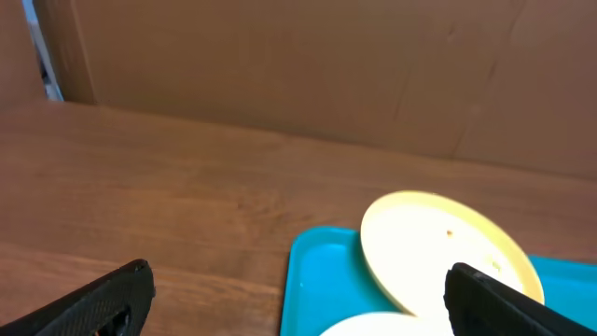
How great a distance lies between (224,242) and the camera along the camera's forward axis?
1.100 ft

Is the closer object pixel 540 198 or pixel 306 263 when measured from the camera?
pixel 306 263

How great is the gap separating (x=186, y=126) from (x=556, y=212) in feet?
2.175

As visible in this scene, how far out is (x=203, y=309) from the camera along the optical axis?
263 millimetres

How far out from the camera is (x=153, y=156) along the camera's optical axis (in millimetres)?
471

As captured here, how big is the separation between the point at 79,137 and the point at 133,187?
18.5 centimetres

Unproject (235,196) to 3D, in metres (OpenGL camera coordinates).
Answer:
(-0.088, -0.037, -0.410)

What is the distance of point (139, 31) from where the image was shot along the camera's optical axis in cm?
54.7

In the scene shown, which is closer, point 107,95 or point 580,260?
point 580,260

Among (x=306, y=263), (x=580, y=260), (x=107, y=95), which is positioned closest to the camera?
(x=306, y=263)

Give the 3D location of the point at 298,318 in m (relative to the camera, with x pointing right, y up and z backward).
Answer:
(-0.001, -0.131, -0.263)

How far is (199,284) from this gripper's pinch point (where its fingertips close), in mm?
223

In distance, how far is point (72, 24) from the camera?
552 millimetres

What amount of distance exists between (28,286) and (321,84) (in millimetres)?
484

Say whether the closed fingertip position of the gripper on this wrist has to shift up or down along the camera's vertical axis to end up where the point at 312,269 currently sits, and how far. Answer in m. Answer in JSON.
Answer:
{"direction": "down", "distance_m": 0.070}

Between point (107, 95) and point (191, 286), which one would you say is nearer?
point (191, 286)

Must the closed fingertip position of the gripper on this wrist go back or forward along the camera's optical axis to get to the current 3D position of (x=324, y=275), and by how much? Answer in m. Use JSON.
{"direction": "forward", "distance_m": 0.214}

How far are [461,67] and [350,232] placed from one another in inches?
15.03

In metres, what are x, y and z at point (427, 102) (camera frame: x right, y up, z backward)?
(0.239, 0.125, -0.566)

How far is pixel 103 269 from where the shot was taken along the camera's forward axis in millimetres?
284

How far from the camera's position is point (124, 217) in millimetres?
348

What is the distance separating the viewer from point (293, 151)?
1.801 feet

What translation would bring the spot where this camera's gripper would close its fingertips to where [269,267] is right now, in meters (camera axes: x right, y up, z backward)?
(-0.031, -0.068, -0.217)

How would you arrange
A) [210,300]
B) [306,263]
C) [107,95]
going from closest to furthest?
[210,300]
[306,263]
[107,95]

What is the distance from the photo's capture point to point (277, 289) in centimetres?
29.0

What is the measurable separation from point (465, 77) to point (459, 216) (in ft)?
0.952

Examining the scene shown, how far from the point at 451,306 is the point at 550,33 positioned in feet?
1.981
